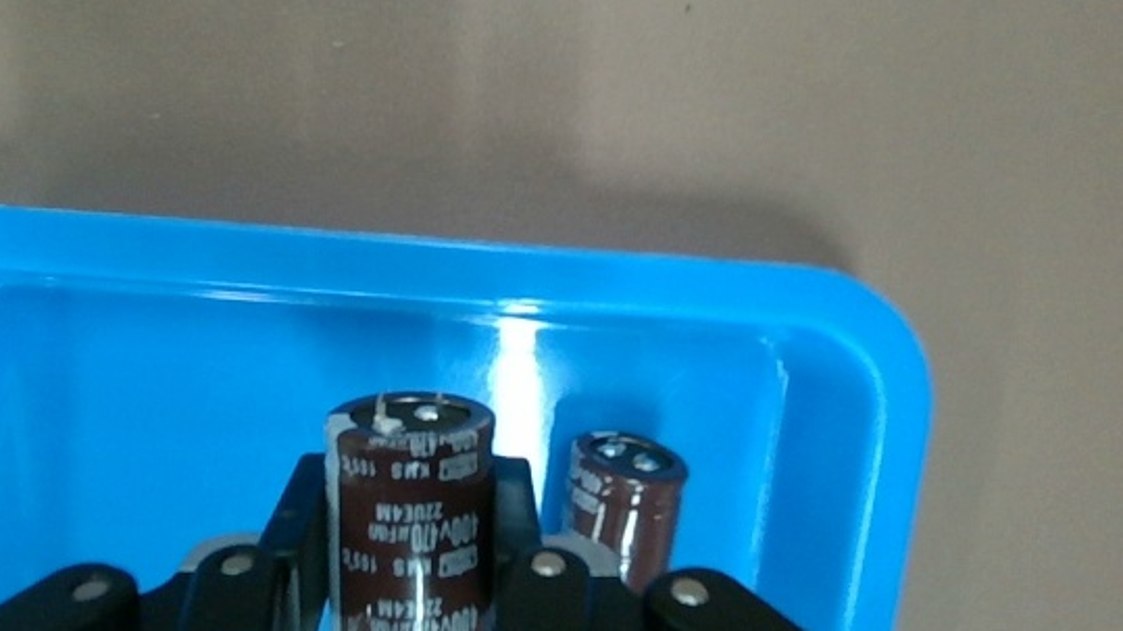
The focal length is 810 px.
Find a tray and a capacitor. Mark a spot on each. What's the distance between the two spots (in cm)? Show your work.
Tray: pixel (42, 390), depth ≈ 21.1 cm
Capacitor: pixel (407, 452), depth ≈ 12.5 cm
Gap across the image ≈ 10.2 cm
Depth gap = 21.1 − 12.5 = 8.6 cm
Distance = √(gap across the image² + depth gap²) = √(10.2² + 8.6²) = 13.3 cm
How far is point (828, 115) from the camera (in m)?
0.212
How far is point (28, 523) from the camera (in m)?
0.217
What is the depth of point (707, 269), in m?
0.182
